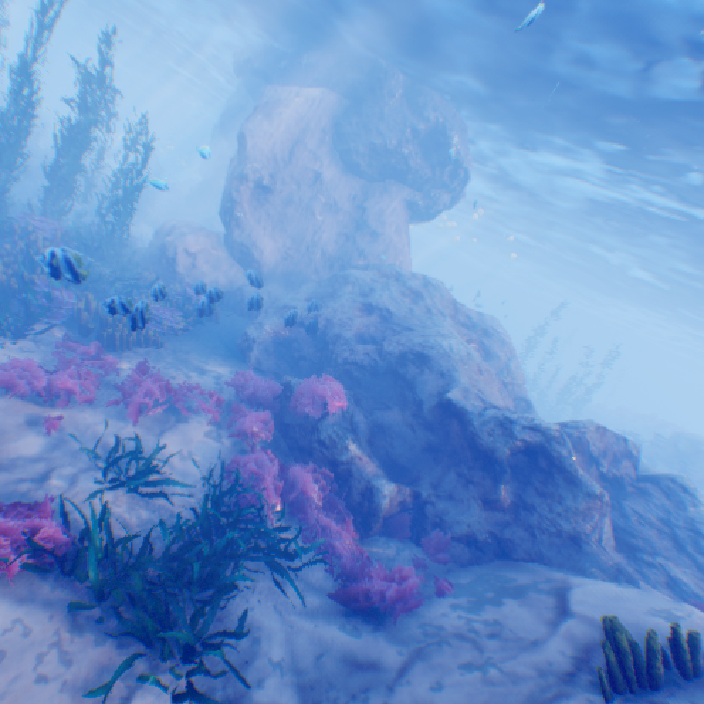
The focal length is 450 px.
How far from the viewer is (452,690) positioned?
562cm

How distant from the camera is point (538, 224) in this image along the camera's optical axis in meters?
33.6

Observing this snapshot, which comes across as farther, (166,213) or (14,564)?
(166,213)

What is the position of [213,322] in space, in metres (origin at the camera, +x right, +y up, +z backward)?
(-4.67, 0.97, -14.97)

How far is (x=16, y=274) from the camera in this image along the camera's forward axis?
11661mm

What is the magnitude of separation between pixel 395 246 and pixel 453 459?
40.9 feet

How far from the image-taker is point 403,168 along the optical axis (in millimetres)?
20299

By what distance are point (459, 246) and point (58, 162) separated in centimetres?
5932

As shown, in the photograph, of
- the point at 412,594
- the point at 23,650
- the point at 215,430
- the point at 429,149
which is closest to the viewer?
the point at 23,650

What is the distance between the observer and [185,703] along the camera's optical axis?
491 cm

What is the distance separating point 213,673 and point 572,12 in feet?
50.8

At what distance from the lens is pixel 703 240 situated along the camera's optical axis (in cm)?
2205

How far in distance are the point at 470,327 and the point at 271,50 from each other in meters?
18.5

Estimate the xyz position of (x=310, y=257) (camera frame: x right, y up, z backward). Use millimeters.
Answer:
(-1846, 4045, -19461)

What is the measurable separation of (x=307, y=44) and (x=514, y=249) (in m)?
32.5

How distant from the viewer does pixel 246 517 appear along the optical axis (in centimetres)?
795

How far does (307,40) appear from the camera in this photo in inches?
827

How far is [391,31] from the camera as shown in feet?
54.9

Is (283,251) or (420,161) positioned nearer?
(283,251)

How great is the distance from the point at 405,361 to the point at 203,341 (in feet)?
19.8

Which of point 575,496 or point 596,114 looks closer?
point 575,496

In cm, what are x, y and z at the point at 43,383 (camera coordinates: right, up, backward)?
(-599, -62, -842)

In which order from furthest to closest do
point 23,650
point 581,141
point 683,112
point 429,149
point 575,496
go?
point 429,149 > point 581,141 > point 683,112 > point 575,496 > point 23,650
